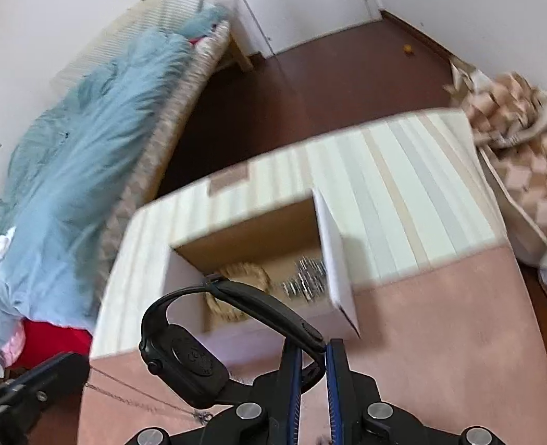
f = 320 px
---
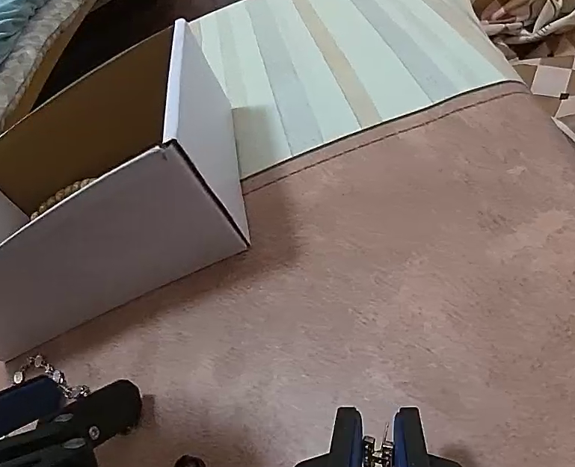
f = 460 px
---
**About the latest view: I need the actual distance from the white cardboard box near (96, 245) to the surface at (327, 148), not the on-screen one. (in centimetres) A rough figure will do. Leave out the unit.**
12

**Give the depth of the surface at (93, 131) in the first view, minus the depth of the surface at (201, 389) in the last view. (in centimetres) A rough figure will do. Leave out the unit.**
58

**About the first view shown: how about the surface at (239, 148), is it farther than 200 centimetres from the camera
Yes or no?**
no

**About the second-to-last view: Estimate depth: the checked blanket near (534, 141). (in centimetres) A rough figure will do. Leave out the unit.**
53

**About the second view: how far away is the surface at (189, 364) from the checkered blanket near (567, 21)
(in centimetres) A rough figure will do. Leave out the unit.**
69

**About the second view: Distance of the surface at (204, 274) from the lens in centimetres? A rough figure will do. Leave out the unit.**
21

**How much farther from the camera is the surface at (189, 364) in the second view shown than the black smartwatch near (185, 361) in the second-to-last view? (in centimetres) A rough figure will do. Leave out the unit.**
7

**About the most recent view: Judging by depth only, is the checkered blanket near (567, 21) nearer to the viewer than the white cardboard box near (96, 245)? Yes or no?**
no

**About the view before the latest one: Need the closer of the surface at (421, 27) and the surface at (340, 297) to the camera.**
surface at (340, 297)

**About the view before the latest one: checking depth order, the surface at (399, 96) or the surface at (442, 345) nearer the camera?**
surface at (442, 345)

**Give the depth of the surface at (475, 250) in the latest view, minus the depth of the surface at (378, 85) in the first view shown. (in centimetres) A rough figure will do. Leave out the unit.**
-119

